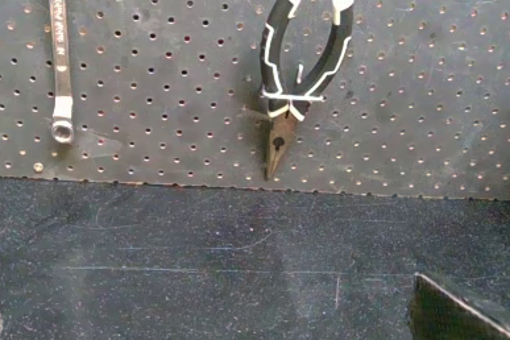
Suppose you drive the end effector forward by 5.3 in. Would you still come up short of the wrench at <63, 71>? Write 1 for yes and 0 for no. 1
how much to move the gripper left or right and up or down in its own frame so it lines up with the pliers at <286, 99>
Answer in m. right 0.053, down 0.035
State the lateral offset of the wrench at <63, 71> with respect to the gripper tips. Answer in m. left 0.115
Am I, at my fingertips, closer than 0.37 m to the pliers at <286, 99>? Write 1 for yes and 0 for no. 1
